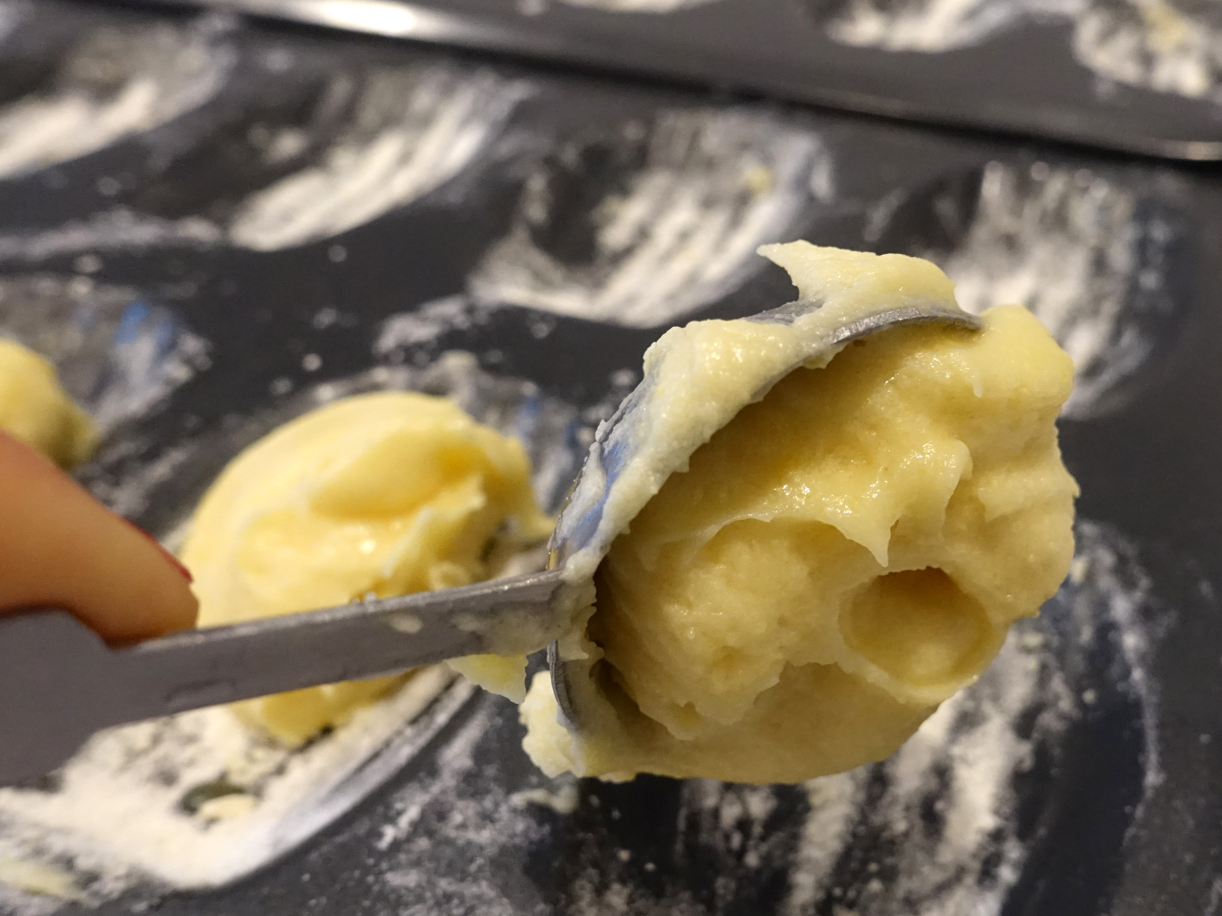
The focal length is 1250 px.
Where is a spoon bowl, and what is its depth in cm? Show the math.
Location: (635, 415)
Edge pixels: (552, 557), (936, 303)
Size in pixels = sqrt((936 - 552)^2 + (557 - 303)^2) = 460 px
Real size: about 3.1 cm
Depth = focal length * real size / size in pixels = 1250 * 3.1 / 460 = 8.4 cm
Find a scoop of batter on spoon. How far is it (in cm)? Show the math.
Location: (808, 529)
Edge pixels: (550, 771), (1022, 310)
Size in pixels = sqrt((1022 - 550)^2 + (771 - 310)^2) = 660 px
Real size: about 4.7 cm
Depth = focal length * real size / size in pixels = 1250 * 4.7 / 660 = 8.9 cm
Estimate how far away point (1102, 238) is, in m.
0.164
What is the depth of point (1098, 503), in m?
0.132
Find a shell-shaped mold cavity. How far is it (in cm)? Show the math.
Location: (331, 148)
Edge pixels: (134, 205), (528, 91)
Size in pixels = sqrt((528 - 134)^2 + (205 - 91)^2) = 410 px
Real size: about 6.0 cm
Depth = focal length * real size / size in pixels = 1250 * 6.0 / 410 = 18.3 cm
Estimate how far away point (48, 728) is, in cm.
7.6
